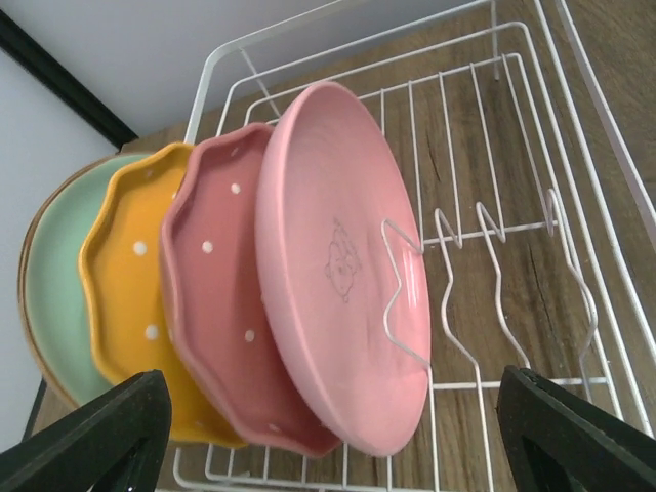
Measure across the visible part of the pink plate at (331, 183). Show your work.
Physical size: about 16.4 cm
Edges: (325, 82), (352, 444)
Size in the image = sqrt((352 - 325)^2 + (444 - 82)^2) = 363 px
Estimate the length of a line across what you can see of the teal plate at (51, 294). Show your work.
Physical size: about 13.0 cm
Edges: (54, 389), (90, 165)
Size in the image = sqrt((90 - 54)^2 + (389 - 165)^2) = 227 px
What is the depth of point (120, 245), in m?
0.22
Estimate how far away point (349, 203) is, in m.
0.25
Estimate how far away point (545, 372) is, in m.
0.27
